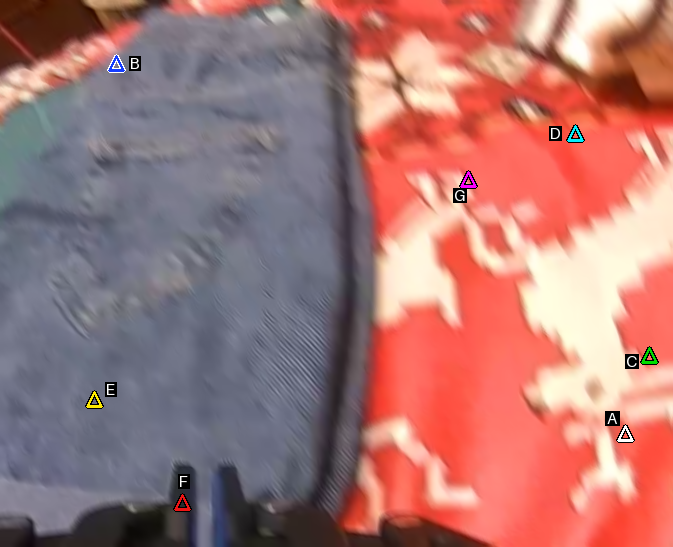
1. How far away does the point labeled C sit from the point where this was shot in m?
0.183
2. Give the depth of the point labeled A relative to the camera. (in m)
0.169
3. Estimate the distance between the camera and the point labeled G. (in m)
0.261
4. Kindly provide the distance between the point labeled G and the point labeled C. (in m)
0.114
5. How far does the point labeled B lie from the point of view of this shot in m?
0.354
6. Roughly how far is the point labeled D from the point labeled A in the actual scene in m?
0.147
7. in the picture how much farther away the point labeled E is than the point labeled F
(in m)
0.124
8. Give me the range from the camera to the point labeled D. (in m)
0.258
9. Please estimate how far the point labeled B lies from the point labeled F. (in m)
0.334
